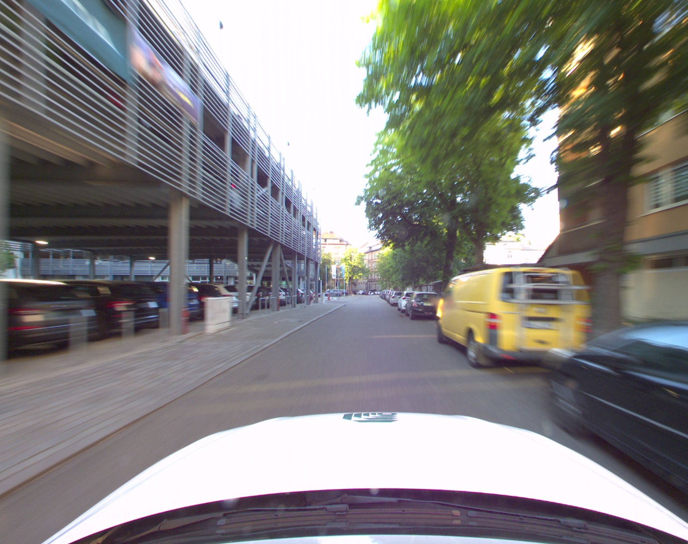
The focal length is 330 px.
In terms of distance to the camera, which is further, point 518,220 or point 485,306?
point 518,220

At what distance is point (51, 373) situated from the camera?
5.97m

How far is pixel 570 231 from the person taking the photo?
14402 mm

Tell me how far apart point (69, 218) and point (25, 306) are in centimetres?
1190

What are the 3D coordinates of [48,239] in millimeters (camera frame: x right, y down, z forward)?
(-22295, -2351, 26862)

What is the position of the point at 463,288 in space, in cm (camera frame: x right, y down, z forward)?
(275, 38, 737)

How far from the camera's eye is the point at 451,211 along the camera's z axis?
16.4m

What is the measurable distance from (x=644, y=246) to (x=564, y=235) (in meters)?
5.12

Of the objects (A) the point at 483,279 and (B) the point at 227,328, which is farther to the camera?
(B) the point at 227,328

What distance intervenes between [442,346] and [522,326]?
3210mm

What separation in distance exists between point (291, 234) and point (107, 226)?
11.1 m

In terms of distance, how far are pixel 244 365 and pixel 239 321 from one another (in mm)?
7937

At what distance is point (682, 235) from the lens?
341 inches

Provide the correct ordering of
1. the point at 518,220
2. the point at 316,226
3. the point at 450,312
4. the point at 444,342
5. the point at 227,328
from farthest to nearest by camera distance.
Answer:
1. the point at 316,226
2. the point at 518,220
3. the point at 227,328
4. the point at 444,342
5. the point at 450,312

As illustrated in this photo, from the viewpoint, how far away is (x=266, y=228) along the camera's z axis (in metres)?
21.0

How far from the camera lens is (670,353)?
2.76 meters

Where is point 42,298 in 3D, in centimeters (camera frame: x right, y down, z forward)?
(-622, 57, 731)

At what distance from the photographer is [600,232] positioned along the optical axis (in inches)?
301

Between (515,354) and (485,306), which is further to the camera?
(485,306)

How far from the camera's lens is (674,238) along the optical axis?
892cm

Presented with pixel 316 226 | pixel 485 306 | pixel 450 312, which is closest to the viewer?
pixel 485 306

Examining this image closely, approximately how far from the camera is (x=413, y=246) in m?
28.6

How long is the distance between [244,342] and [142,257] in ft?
114
